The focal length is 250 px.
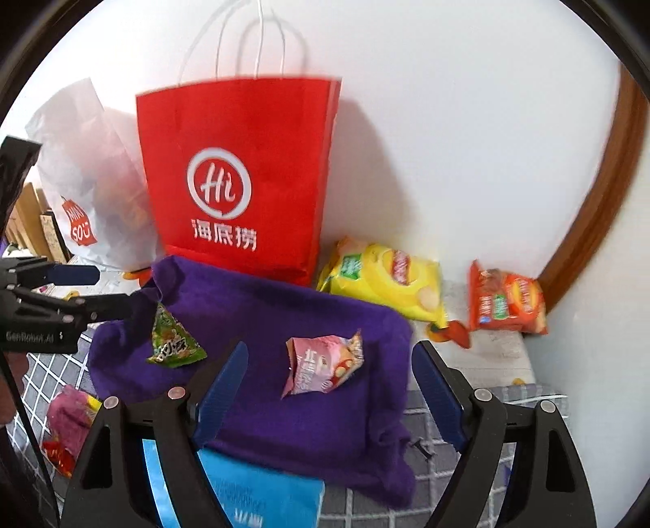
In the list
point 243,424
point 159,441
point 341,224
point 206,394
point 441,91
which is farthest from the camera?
point 341,224

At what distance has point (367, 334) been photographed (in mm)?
293

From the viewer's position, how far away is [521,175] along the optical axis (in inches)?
10.84

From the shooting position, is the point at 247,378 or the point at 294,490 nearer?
the point at 294,490

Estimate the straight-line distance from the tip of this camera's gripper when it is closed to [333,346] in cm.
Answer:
10.6

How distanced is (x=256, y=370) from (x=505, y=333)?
15.57 inches

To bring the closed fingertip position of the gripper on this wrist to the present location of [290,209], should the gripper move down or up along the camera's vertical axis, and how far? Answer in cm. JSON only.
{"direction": "up", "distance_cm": 10.4}

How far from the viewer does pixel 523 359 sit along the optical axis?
0.31 meters

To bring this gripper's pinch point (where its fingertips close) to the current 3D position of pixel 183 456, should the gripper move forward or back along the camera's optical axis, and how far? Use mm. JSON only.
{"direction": "back", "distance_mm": 86}

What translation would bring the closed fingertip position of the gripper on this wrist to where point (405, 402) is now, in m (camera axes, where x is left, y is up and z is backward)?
(-0.071, -0.085, -0.084)

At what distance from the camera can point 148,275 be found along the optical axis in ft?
1.07

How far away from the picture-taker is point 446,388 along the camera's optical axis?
7.5cm

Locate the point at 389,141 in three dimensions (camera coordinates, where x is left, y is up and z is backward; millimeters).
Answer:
(-77, 175, -286)

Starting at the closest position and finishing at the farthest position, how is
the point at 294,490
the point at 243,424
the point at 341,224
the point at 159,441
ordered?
the point at 159,441 < the point at 294,490 < the point at 243,424 < the point at 341,224

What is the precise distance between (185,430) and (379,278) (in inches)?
11.86

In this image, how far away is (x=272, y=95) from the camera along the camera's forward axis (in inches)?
6.60

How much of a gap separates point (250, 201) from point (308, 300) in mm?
137

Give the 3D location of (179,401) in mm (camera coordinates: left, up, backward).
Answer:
(49, -40, -63)

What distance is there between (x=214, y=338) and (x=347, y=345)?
0.517ft

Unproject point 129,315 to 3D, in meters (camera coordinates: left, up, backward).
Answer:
(0.145, -0.028, -0.137)

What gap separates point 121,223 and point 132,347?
17.6 centimetres

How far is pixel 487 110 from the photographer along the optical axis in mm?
226

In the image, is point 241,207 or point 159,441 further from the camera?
point 241,207

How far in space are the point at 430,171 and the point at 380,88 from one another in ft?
0.43

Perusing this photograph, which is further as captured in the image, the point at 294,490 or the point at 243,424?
the point at 243,424

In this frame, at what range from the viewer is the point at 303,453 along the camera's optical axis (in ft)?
0.62

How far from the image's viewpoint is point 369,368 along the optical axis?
0.26 metres
